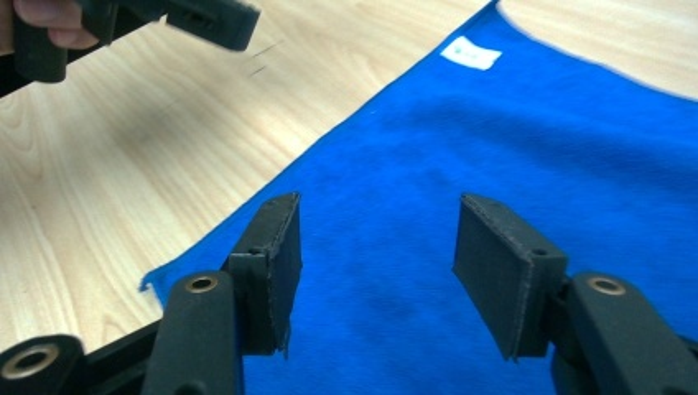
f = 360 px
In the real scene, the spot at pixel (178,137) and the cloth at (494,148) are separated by 0.213 m, point to point.
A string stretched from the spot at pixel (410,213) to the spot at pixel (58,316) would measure 0.194 m.
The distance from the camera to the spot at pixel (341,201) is 0.202 m.
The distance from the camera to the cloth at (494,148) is 0.205 m.
